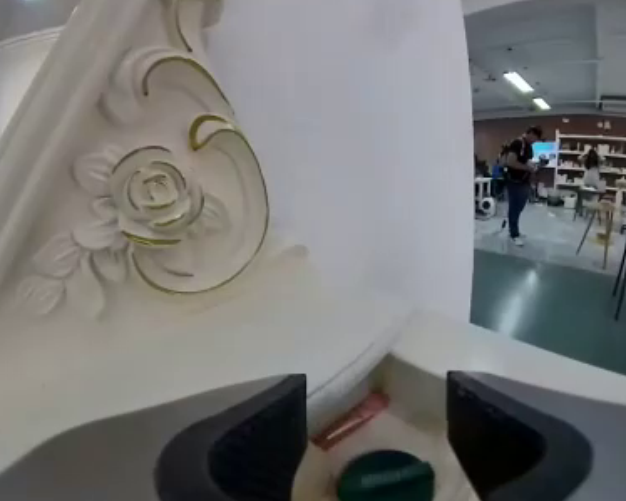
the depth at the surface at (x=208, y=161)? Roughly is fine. 19 cm.
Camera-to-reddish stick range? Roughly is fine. 17 cm.
